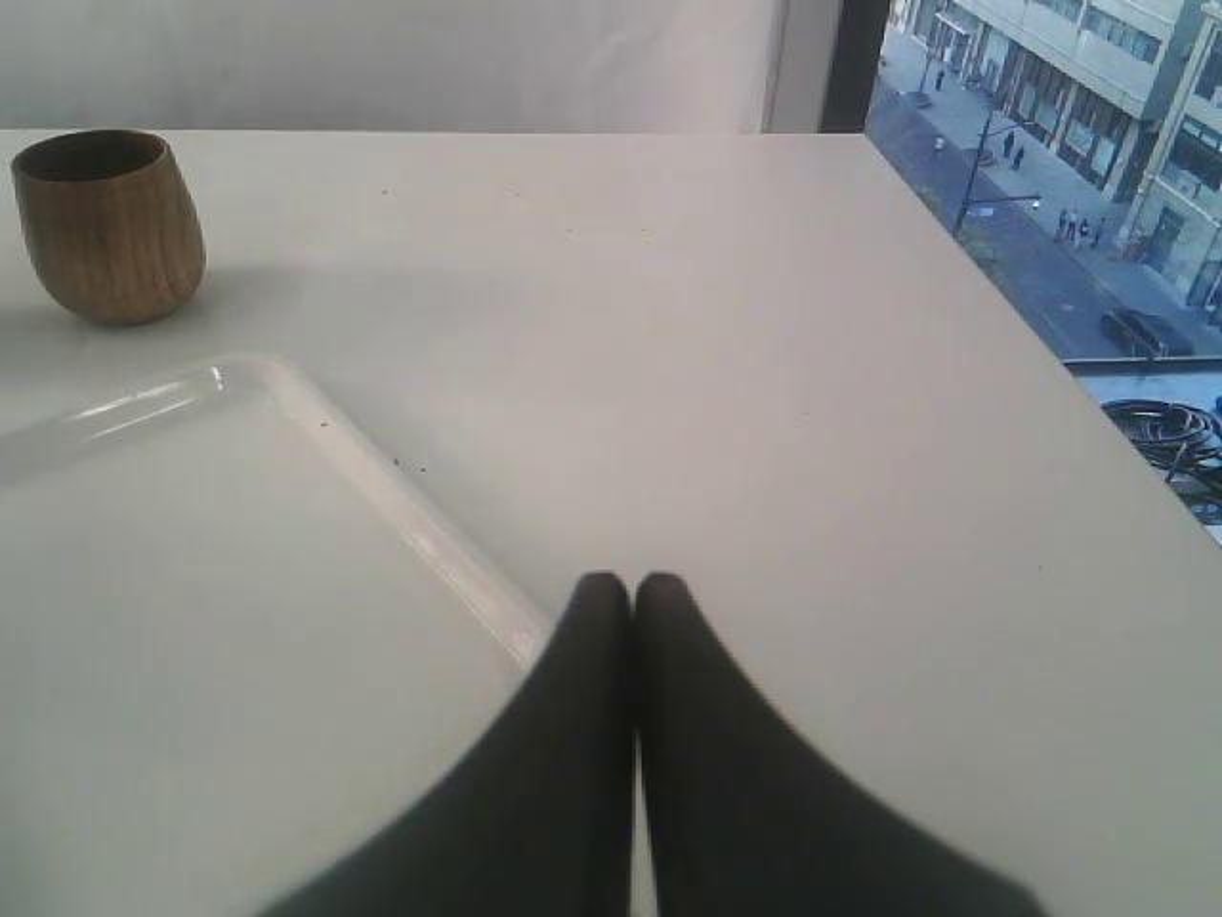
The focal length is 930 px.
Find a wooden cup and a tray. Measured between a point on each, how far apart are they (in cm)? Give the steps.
Wooden cup: pixel (109, 220), depth ≈ 42.0 cm
Tray: pixel (191, 574), depth ≈ 32.6 cm
Difference in the image plane ≈ 16.0 cm
Depth difference = 42.0 − 32.6 = 9.4 cm
Total distance = √(difference in the image plane² + depth difference²) = √(16.0² + 9.4²) = 18.6 cm
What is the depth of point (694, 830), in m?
0.066
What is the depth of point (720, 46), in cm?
74.0
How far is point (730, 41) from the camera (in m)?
0.739
